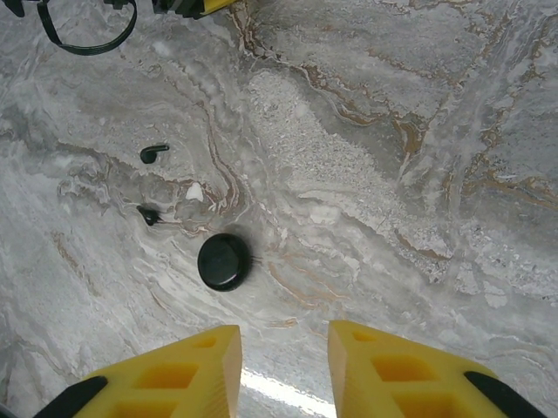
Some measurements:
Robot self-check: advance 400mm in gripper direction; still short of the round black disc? No.
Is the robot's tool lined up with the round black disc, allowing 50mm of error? No.
